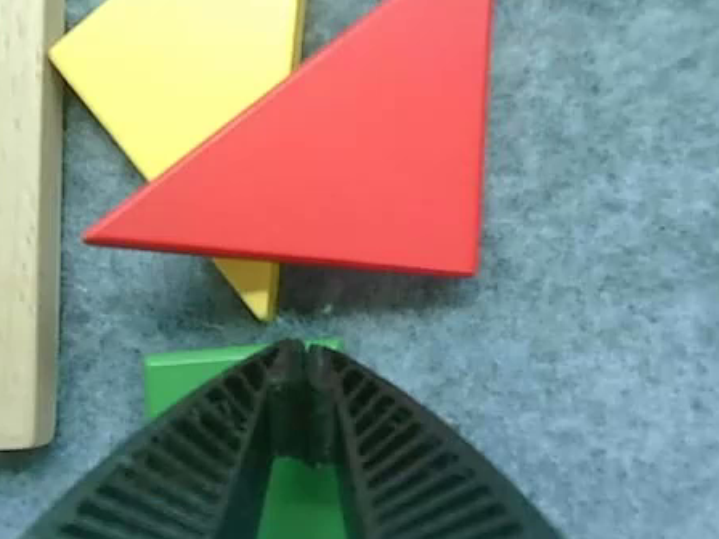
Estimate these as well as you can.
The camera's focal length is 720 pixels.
pixel (602, 52) depth (from camera): 13.8 cm
nearest to cam (the yellow triangle at (204, 47)|pixel (246, 470)): Pixel (246, 470)
distance pixel (185, 133) to the yellow triangle at (204, 47): 1.7 cm
pixel (466, 324) camera depth: 13.5 cm
